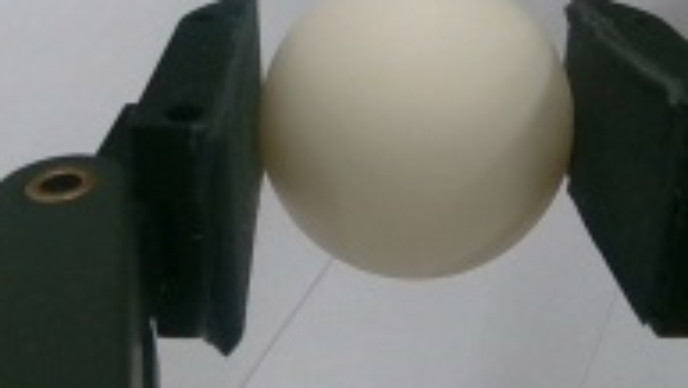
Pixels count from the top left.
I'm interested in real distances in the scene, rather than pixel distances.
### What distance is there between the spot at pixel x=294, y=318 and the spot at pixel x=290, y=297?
0.008 metres

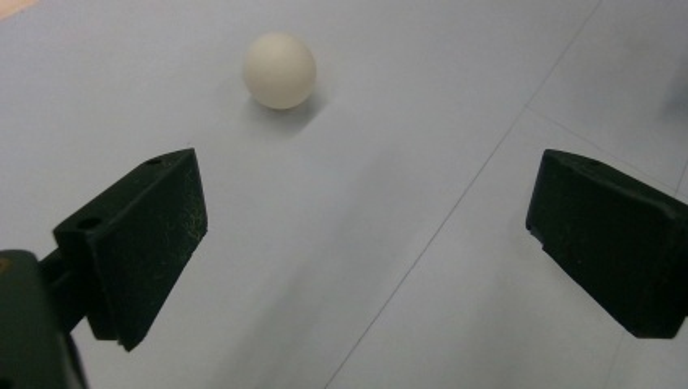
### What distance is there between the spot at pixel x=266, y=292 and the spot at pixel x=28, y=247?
0.111 metres

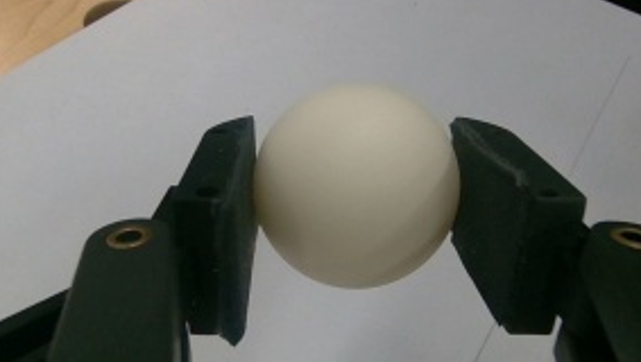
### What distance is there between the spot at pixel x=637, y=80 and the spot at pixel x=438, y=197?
0.321 metres

